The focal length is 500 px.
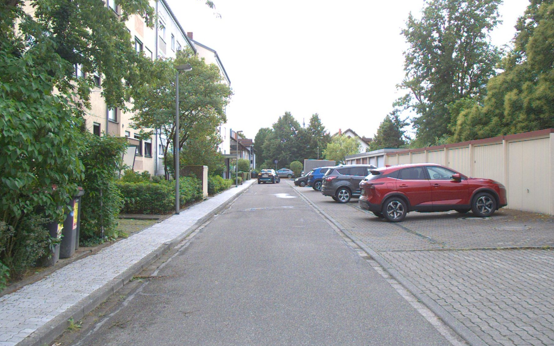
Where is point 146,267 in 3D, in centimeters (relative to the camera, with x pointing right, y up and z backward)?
(-206, -143, -788)

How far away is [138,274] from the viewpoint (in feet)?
24.4

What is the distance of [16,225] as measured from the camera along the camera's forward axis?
19.3ft

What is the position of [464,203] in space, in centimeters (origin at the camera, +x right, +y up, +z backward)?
(552, -86, -1463)

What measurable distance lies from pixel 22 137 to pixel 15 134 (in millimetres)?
200

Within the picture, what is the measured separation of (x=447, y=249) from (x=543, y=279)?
2.53m

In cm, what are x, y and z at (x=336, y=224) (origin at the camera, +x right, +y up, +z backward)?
(165, -136, -1378)

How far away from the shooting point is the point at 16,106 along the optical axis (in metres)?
5.27

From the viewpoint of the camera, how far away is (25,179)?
6586mm

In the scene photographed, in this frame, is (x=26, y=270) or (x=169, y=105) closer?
(x=26, y=270)

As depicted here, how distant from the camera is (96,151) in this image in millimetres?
9123

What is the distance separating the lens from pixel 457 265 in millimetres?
7842

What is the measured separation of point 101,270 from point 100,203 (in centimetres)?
243

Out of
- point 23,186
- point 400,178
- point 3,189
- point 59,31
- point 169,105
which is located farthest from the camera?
point 169,105

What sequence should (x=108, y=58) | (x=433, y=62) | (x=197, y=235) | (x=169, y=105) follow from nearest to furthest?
1. (x=108, y=58)
2. (x=197, y=235)
3. (x=169, y=105)
4. (x=433, y=62)

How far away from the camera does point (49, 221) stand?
21.8 feet

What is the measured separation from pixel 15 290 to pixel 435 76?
52919 millimetres

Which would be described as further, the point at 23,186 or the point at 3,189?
the point at 3,189

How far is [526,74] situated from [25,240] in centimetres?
2609

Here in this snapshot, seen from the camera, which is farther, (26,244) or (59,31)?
(59,31)

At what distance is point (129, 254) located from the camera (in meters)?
8.40

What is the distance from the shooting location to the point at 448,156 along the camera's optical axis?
73.9 feet

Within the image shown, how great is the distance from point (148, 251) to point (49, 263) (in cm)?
192
